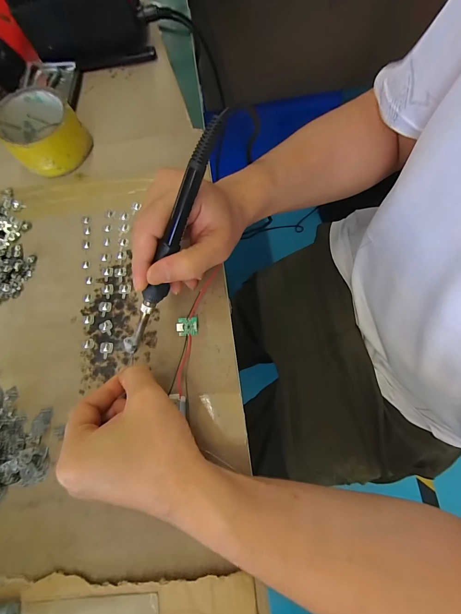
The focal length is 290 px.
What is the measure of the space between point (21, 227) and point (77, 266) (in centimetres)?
8.6

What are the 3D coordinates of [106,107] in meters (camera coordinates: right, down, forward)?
(-0.158, -0.253, 0.364)

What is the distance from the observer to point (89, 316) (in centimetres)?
29.5

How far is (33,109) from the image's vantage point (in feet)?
1.12

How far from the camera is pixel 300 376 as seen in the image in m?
0.43

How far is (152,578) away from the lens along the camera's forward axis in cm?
22.9

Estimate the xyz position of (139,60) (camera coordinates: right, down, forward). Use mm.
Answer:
(-123, -332, 385)

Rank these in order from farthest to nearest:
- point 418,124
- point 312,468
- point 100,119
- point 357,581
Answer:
point 312,468, point 100,119, point 418,124, point 357,581

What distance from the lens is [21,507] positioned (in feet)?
0.82

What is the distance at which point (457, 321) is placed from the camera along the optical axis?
0.26 m

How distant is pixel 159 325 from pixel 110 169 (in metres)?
0.21

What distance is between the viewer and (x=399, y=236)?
0.28 metres

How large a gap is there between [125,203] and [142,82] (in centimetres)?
18.1

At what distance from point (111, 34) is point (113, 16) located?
21mm

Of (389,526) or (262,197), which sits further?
(262,197)

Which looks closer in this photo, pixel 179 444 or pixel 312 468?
pixel 179 444

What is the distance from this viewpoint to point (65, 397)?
272 millimetres

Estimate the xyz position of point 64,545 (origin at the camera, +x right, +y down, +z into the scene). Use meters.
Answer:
(-0.140, 0.201, 0.241)

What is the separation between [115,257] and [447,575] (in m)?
0.38

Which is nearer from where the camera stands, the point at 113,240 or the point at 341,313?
the point at 113,240

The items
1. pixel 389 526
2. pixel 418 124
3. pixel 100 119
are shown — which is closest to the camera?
pixel 389 526

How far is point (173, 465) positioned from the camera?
19.0 centimetres

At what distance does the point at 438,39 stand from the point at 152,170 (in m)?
0.28
